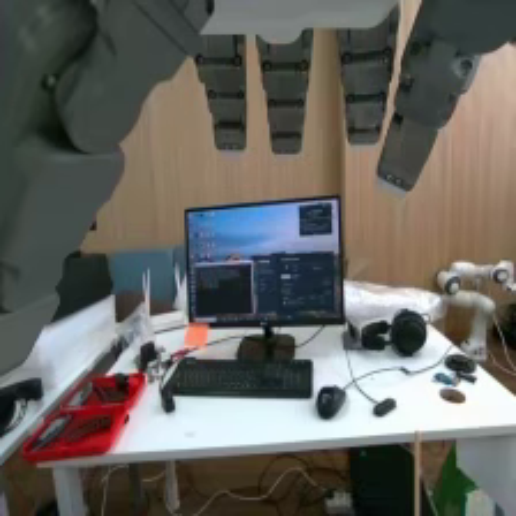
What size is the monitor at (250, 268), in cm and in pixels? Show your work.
Physical size ~ 53.5 cm
Edges: (187, 273), (341, 263)
Size in the image = sqrt((341 - 187)**2 + (273 - 263)**2) = 154 px
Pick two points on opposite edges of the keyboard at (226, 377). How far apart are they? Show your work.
Physical size ~ 42.8 cm
Edges: (174, 376), (312, 379)
Size in the image = sqrt((312 - 174)**2 + (379 - 376)**2) = 138 px
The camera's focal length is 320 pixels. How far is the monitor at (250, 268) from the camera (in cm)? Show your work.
Depth = focal length * physical size / size in the image = 320 * 53.5 / 154 = 111.2 cm
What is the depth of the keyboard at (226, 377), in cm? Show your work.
Depth = focal length * physical size / size in the image = 320 * 42.8 / 138 = 99.2 cm
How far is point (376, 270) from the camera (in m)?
2.58
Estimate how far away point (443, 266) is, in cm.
262.3
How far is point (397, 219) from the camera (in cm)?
255.7
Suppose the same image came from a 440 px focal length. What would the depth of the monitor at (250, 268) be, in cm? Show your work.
Depth = focal length * physical size / size in the image = 440 * 53.5 / 154 = 152.9 cm
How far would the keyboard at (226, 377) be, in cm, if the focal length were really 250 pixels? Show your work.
Depth = focal length * physical size / size in the image = 250 * 42.8 / 138 = 77.5 cm
